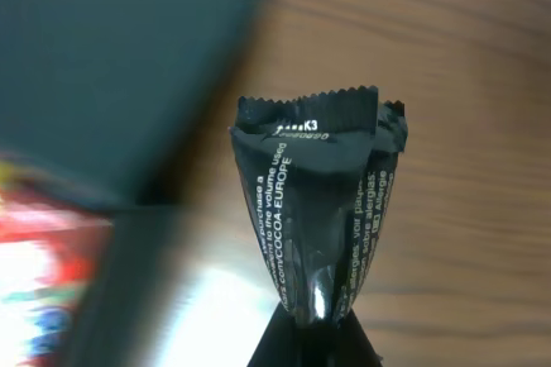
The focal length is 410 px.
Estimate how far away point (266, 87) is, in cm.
27.5
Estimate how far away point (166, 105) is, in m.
0.229
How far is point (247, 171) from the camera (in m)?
0.085
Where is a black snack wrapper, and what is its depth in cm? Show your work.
Pixel: (319, 143)
Endpoints: (315, 95), (335, 322)
Apparent size = sqrt((335 - 315)^2 + (322 - 95)^2) = 228 px
Actual size ≈ 4.6 cm
Depth = focal length * actual size / apparent size = 410 * 4.6 / 228 = 8.3 cm
